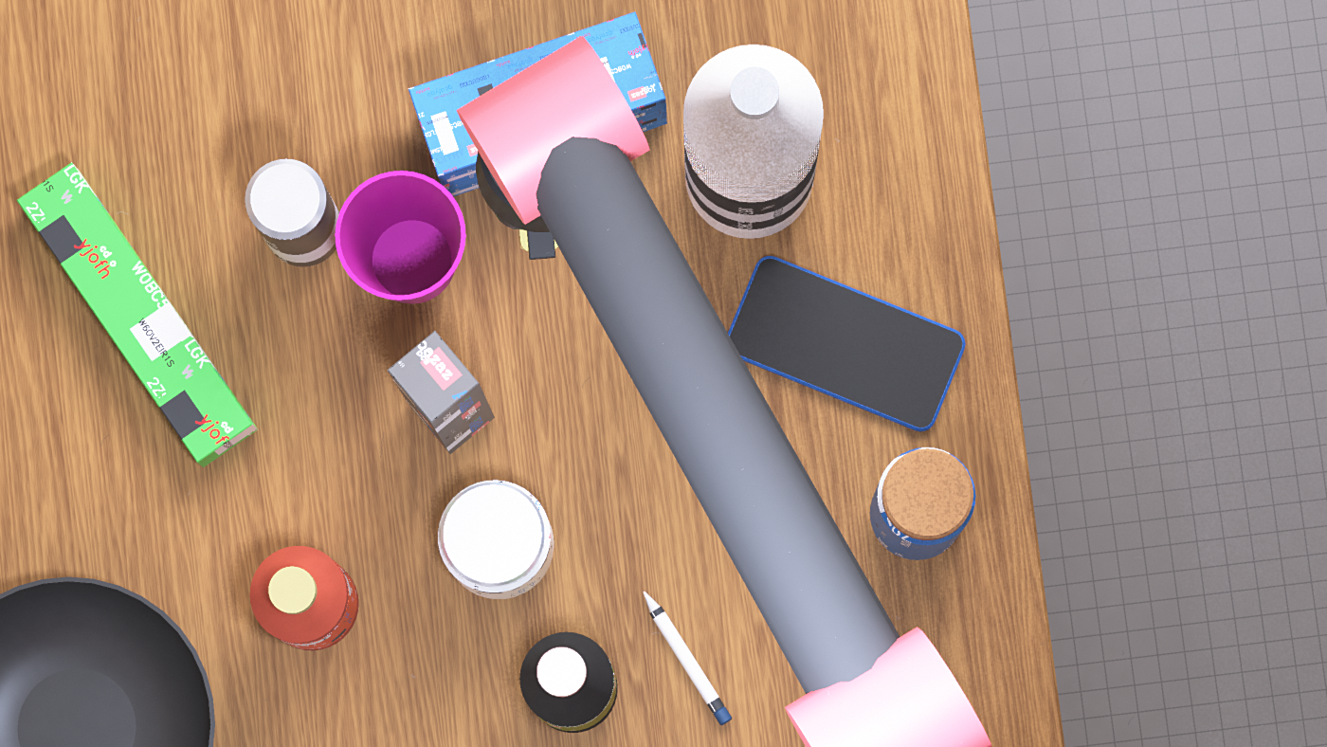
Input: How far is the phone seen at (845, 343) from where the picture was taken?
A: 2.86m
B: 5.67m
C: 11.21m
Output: A
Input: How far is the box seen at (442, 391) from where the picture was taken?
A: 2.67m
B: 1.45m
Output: A
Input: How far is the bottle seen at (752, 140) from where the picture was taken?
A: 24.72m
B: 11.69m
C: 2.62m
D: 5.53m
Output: C
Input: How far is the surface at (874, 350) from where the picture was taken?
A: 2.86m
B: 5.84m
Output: A
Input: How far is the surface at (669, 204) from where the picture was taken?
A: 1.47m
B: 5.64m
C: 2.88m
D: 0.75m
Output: C
